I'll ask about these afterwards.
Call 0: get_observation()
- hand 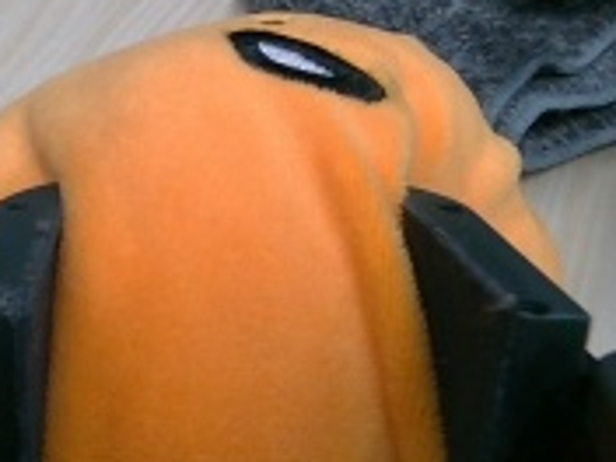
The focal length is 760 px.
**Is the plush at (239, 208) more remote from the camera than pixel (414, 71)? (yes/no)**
No

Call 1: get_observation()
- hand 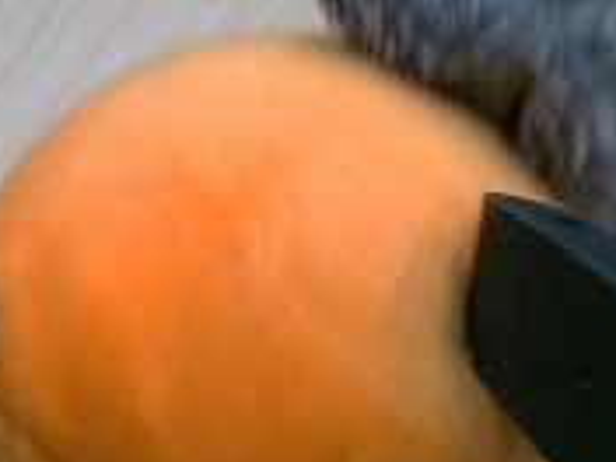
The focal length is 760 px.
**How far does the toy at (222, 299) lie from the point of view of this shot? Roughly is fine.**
Approximately 9 cm

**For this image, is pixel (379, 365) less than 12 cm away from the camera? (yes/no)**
Yes

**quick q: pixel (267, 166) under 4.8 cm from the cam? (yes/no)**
No

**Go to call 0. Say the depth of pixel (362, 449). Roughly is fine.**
Approximately 8 cm

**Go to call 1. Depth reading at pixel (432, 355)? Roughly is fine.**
Approximately 10 cm

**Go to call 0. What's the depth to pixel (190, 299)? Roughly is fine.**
Approximately 8 cm

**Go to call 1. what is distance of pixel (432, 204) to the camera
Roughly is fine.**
Approximately 10 cm

